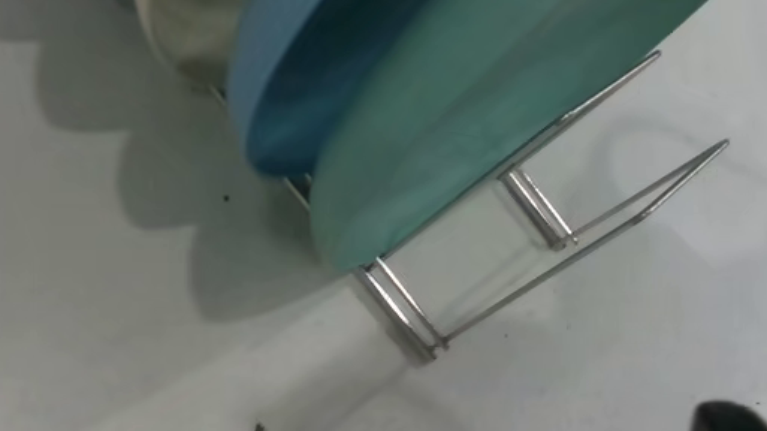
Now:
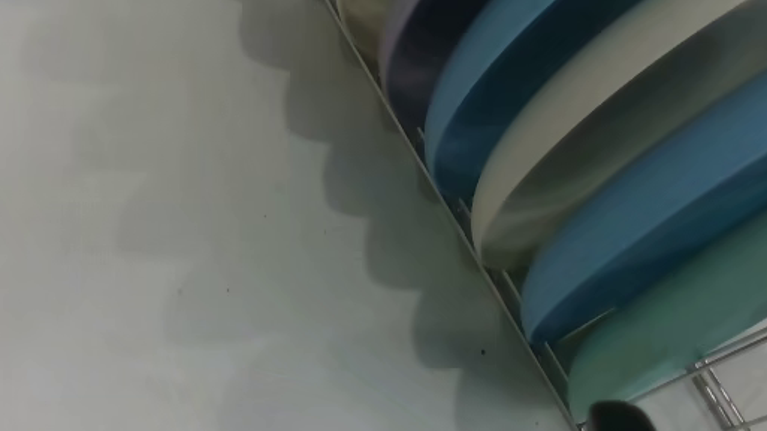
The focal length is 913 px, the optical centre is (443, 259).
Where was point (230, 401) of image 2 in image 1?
out of view
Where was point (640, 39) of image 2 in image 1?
out of view
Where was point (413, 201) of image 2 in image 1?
[107, 12]
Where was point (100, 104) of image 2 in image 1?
out of view
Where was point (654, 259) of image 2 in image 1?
[353, 31]
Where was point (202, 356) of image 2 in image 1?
out of view
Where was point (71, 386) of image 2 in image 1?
out of view
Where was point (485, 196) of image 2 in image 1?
out of view
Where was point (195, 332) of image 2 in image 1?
out of view
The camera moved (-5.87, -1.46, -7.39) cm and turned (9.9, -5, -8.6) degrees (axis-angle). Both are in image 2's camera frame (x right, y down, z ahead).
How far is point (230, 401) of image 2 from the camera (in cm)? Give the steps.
Same point in image 1: out of view, so can't triangulate
Depth ≈ 31.3 cm
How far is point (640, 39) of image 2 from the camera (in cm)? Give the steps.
Same point in image 1: out of view, so can't triangulate
Depth ≈ 24.9 cm
